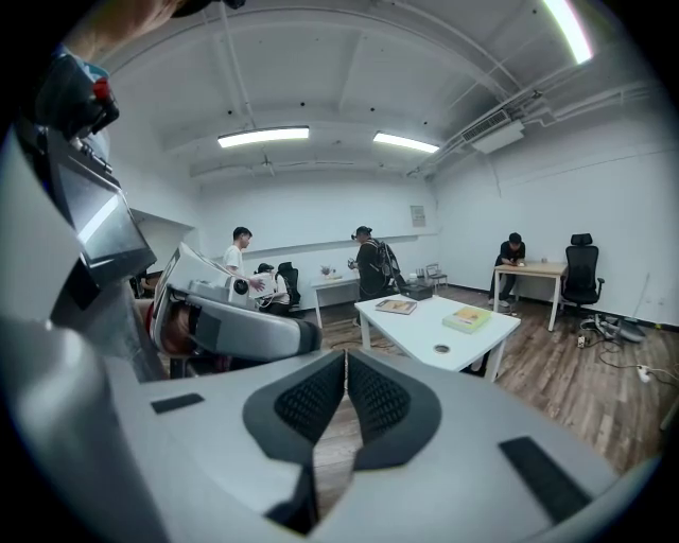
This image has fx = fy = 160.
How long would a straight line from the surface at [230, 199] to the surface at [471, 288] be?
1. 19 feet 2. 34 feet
1
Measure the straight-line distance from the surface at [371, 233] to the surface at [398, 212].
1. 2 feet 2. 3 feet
2
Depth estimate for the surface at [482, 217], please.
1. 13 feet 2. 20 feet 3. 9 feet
3
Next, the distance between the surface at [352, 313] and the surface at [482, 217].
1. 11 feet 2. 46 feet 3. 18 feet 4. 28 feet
1
